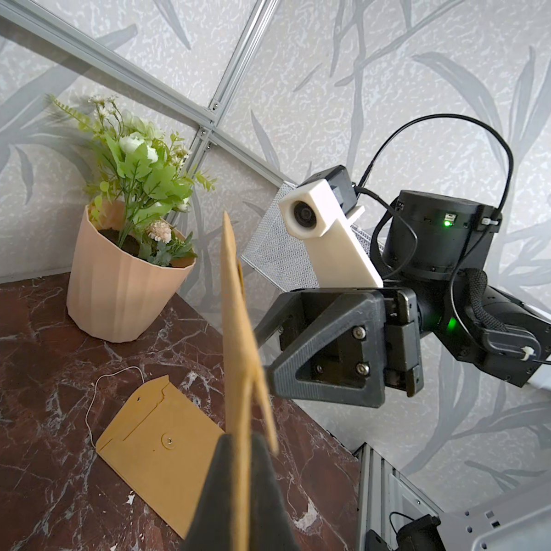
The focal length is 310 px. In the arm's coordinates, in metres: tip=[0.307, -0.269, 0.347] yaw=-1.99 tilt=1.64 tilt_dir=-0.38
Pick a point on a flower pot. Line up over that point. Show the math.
Flower pot: pixel (122, 289)
Where the gripper would land: below the image
Error right in the image ≈ -0.103 m
Error up in the image ≈ 0.374 m
Image right, in the arm's axes = (cos(yaw), sin(yaw)) = (cos(-1.99), sin(-1.99)) = (-0.407, -0.913)
Image up, in the arm's axes = (-sin(yaw), cos(yaw)) = (0.913, -0.407)
Move = error right × image right + error up × image up = -0.103 × (-0.407, -0.913) + 0.374 × (0.913, -0.407) = (0.383, -0.058) m
New position = tip + move = (0.307, -0.269) + (0.383, -0.058) = (0.690, -0.327) m
Distance to move = √(0.383² + (-0.058)²) = 0.387 m
Lined up before the move (within 0.02 m)? 0.387 ≥ 0.02, so no
